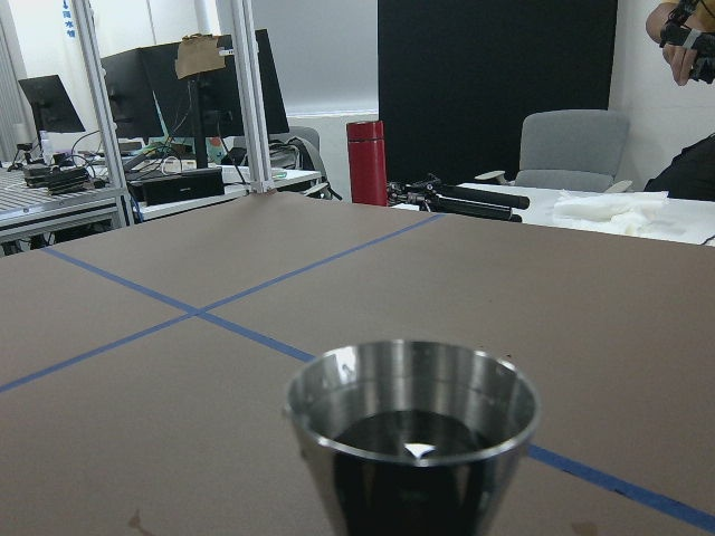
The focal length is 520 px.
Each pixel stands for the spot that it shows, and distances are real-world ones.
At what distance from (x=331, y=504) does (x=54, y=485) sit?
0.154 metres

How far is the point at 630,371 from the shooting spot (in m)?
0.327

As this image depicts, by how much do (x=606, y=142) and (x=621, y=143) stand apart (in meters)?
0.057

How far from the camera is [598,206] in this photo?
1017 mm

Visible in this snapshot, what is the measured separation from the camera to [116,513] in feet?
0.800

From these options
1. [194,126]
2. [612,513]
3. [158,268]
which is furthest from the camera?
[194,126]

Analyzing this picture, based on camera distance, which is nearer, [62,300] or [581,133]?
[62,300]

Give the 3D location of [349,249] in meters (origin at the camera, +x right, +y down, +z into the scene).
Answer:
(-0.011, -0.025, 0.611)

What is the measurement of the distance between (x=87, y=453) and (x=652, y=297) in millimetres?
425

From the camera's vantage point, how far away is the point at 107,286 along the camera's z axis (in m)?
0.547

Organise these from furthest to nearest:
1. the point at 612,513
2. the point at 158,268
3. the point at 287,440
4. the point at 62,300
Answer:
the point at 158,268 → the point at 62,300 → the point at 287,440 → the point at 612,513

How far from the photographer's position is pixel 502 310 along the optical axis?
0.423 meters

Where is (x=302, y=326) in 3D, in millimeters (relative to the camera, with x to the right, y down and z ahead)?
(-45, 45, 422)

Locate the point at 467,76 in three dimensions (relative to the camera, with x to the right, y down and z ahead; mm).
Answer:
(527, -937, 2502)

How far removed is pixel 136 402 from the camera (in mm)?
333

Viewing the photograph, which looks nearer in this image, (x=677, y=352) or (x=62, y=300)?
(x=677, y=352)

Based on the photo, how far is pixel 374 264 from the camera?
1.827ft

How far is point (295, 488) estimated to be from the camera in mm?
251

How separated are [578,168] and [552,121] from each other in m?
0.222

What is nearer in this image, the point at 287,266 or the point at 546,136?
the point at 287,266

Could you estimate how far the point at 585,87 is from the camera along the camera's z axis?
2.199 m

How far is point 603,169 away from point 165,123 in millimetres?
1716

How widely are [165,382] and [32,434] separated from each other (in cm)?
8.1
